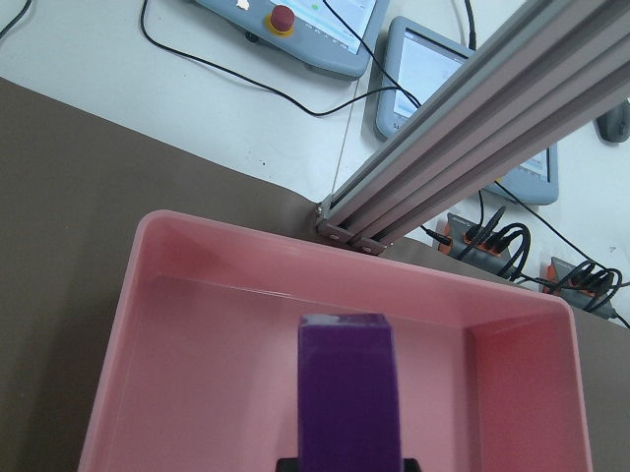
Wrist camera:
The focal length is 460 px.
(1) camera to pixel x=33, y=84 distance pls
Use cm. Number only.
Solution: 47.1
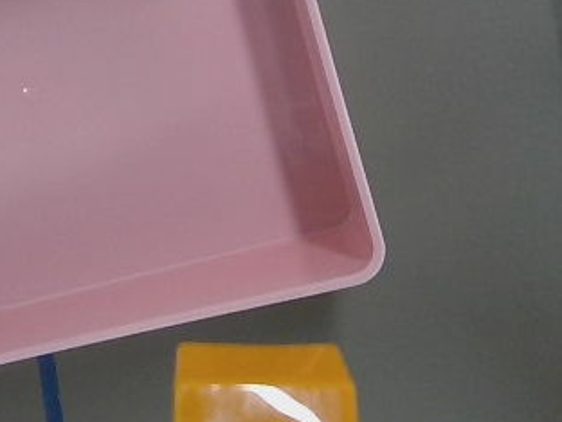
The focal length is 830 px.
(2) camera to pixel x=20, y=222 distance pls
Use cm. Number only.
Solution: 44.8
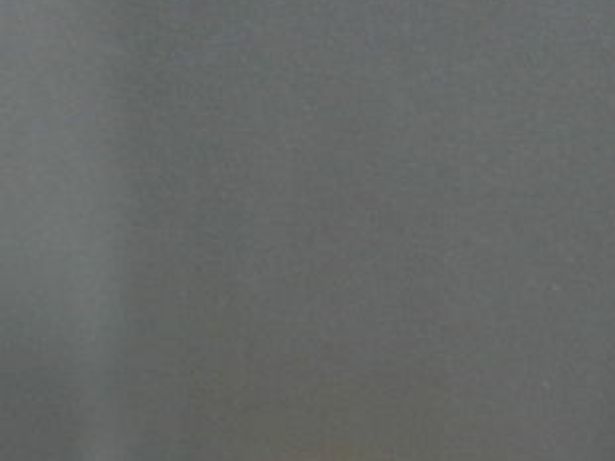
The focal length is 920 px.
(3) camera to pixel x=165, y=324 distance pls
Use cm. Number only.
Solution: 16.0
